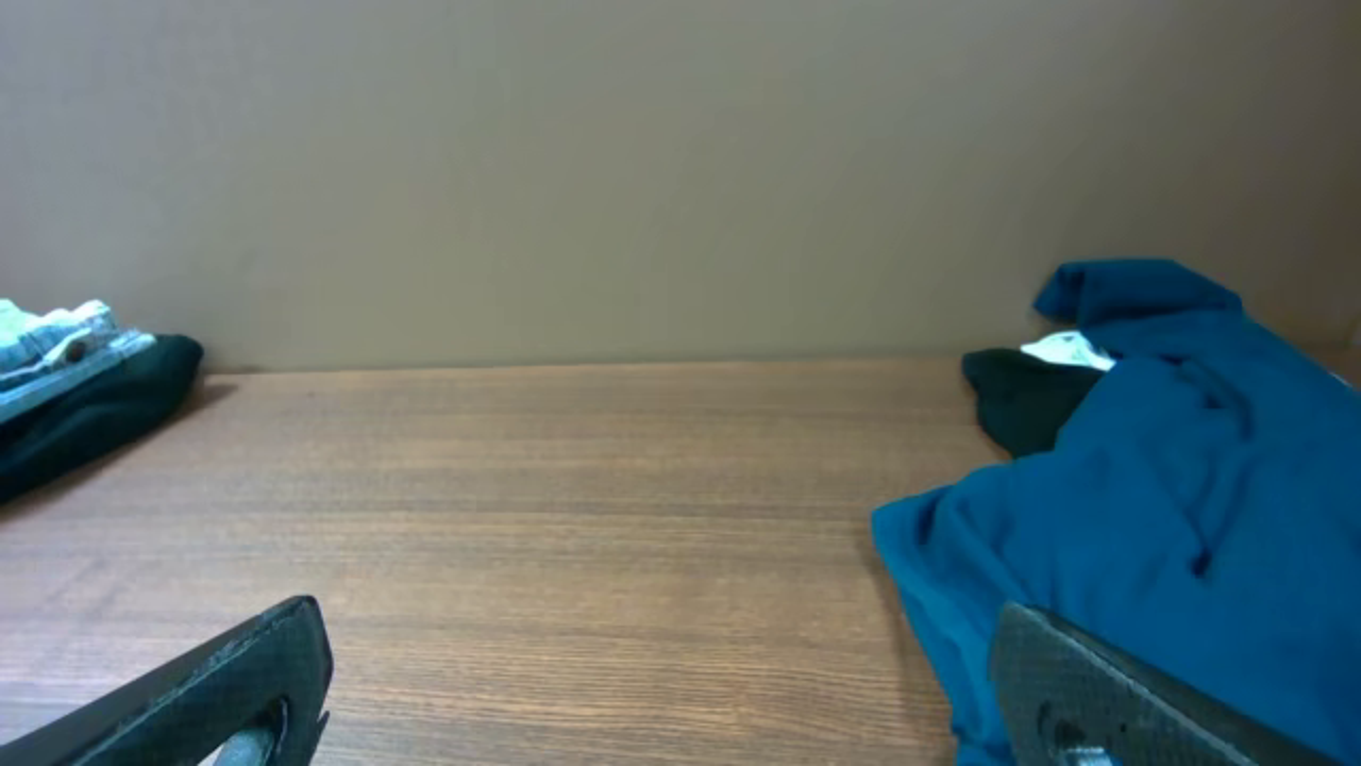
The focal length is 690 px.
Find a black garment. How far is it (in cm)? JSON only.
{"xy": [77, 426], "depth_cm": 52.9}
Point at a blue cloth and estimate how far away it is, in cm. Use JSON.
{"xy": [1170, 530], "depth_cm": 34.2}
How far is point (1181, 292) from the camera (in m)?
0.54
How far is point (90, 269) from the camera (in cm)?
65.2
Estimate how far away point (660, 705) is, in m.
0.30
